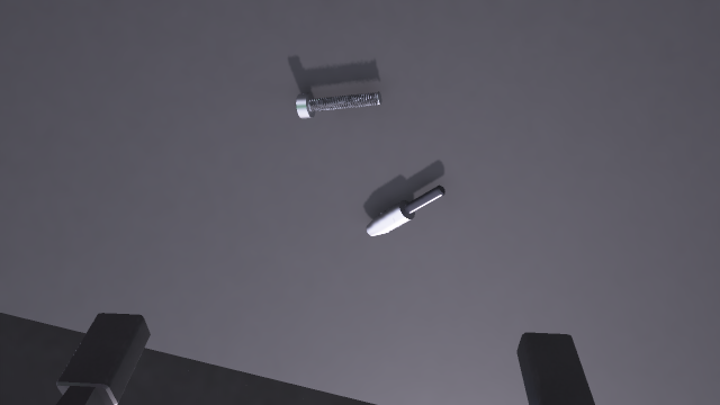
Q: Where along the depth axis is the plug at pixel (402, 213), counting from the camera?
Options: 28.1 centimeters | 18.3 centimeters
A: 18.3 centimeters
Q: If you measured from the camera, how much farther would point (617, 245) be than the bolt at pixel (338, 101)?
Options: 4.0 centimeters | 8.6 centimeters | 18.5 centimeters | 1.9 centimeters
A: 4.0 centimeters
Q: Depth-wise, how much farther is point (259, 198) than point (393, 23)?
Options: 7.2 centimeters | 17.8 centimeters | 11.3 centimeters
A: 7.2 centimeters
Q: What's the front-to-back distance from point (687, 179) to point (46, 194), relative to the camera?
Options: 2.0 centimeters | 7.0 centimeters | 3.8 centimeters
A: 7.0 centimeters
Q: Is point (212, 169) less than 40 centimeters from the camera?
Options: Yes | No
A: Yes
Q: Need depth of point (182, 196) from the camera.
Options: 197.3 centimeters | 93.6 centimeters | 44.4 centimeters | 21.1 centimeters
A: 21.1 centimeters
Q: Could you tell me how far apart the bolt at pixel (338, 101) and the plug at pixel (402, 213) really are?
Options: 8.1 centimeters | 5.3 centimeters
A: 5.3 centimeters
